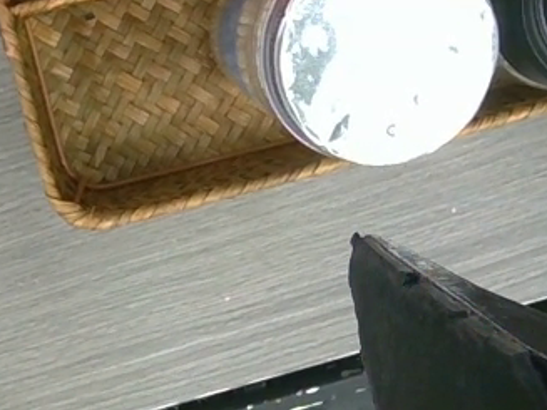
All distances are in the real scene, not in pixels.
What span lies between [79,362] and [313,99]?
22.4cm

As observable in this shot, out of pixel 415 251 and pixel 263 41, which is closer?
pixel 263 41

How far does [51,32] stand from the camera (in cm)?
30.6

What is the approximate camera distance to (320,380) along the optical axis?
378 mm

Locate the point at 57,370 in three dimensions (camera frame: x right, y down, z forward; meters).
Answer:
(-0.107, 0.082, 0.349)

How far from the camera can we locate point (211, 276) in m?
0.351

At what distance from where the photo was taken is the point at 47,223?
329mm

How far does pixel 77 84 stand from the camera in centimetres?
31.4

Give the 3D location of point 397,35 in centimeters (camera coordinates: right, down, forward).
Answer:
(2.9, -4.1, 18.0)

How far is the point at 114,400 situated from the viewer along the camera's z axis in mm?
359

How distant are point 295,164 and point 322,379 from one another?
136 millimetres

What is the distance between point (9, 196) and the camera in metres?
0.322

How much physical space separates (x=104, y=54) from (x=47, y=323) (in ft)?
0.436

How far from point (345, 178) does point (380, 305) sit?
215mm

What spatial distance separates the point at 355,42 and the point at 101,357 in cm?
23.1

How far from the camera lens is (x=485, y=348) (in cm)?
9.8

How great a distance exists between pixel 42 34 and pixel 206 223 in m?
0.115

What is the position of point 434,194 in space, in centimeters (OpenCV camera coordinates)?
(7.3, -0.5, 36.0)

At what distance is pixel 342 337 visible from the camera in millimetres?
371
